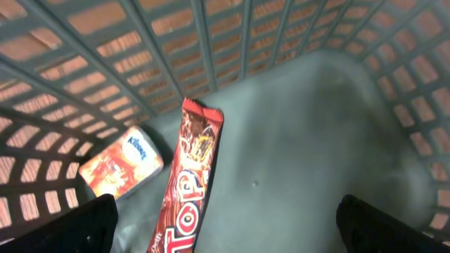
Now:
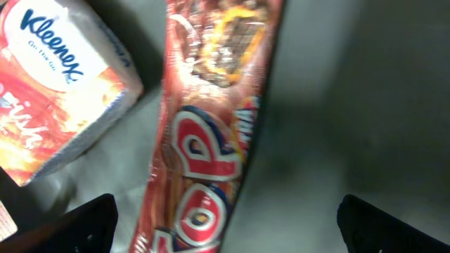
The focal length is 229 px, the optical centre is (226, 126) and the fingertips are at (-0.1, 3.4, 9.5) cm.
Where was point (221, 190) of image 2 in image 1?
[197, 204]
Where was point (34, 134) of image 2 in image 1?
[122, 181]
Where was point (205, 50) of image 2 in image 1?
[192, 150]
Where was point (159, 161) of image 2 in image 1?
[168, 197]
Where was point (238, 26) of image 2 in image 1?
[203, 142]
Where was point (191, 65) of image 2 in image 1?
[187, 154]
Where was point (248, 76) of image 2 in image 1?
[207, 158]
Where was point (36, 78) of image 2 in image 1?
[128, 159]
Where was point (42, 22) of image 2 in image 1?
[134, 140]
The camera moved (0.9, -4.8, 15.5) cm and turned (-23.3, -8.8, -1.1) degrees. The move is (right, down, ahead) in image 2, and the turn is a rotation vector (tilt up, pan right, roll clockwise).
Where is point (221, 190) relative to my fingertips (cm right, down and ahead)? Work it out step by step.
Match in image 1: (197, 204)
Lens distortion: small
With the camera's turn undone = (197, 204) rotated by (23.3, 8.8, 1.1) degrees = (233, 107)
Disparity in y = 107 − 190 = -83 px
Pixels from centre = 107 − 126 = -19 px
Depth = (focal length × move down − pixels from centre × move ahead) / disparity = (229 × (-4.8) − (-19) × 15.5) / (-83) = (-1099.2 − (-294.5)) / (-83) = -804.7 / (-83) = 9.7 cm
Right of the camera = (x − centre x) × depth / focal length = (221 − 226) × 9.7 / 229 = -0.2 cm
Down from the camera = (y − centre y) × depth / focal length = (190 − 126) × 9.7 / 229 = 2.7 cm
From the fingertips = (right, down, depth) − fingertips = (-0.2, 2.7, 9.7) − (-0.1, 3.4, 9.5) = (-0.1, -0.7, 0.2) cm
Would closing now pinch that exact spot? yes
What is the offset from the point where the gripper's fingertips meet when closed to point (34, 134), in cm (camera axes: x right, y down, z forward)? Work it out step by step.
Match in image 1: (122, 181)
Lens distortion: small
With the camera's turn undone = (122, 181) rotated by (23.3, 8.8, 1.1) degrees = (163, 84)
Disparity in x = 163 − 34 = 129 px
Pixels from centre = 163 − 226 = -63 px
Depth = (focal length × move right − pixels from centre × move ahead) / disparity = (229 × 0.9 − (-63) × 15.5) / 129 = (206.1 − (-976.5)) / 129 = 1182.6 / 129 = 9.2 cm
Right of the camera = (x − centre x) × depth / focal length = (34 − 226) × 9.2 / 229 = -7.7 cm
Down from the camera = (y − centre y) × depth / focal length = (134 − 126) × 9.2 / 229 = 0.3 cm
From the fingertips = (right, down, depth) − fingertips = (-7.7, 0.3, 9.2) − (-0.1, 3.4, 9.5) = (-7.6, -3.1, -0.3) cm
Would closing now pinch that exact spot? no
